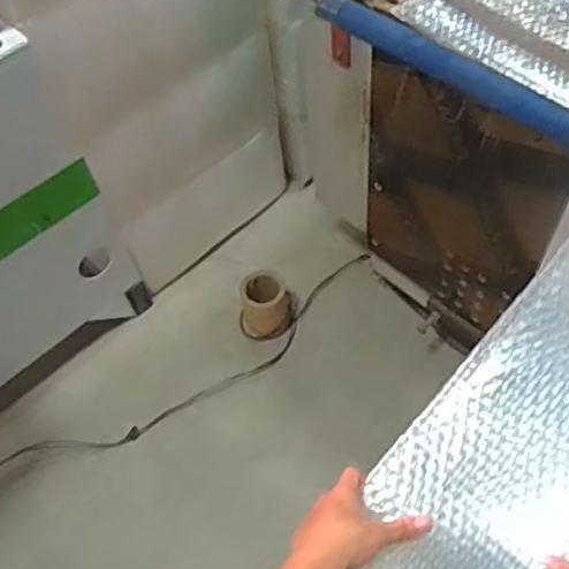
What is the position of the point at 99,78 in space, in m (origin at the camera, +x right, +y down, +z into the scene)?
(-0.303, -0.338, 1.132)

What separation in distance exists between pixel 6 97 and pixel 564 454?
3.049 ft

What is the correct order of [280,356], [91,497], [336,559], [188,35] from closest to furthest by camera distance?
[336,559], [188,35], [91,497], [280,356]

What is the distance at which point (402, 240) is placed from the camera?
1.30 meters

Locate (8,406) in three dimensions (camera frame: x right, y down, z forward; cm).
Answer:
(-58.5, 26.0, 145.3)

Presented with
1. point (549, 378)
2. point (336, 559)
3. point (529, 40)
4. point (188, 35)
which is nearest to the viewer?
point (336, 559)

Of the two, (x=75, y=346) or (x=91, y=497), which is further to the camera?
(x=75, y=346)

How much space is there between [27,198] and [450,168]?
2.369 ft

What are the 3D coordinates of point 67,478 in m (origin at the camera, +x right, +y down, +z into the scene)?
(-0.444, 0.399, 1.390)

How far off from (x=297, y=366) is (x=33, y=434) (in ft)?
1.88

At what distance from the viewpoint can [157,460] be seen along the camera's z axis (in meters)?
1.37

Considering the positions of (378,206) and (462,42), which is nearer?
(462,42)

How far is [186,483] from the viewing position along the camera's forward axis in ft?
4.34

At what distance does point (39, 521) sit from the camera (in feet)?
4.42

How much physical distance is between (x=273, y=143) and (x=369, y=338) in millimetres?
516

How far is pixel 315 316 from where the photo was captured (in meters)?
1.52

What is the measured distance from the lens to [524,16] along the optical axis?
89.0 centimetres

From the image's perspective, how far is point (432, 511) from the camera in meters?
0.58

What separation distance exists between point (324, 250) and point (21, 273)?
2.346 feet

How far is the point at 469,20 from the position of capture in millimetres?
889

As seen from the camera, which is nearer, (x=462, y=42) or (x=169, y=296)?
(x=462, y=42)

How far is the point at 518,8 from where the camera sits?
898 millimetres

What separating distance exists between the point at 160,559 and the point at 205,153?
0.82 meters
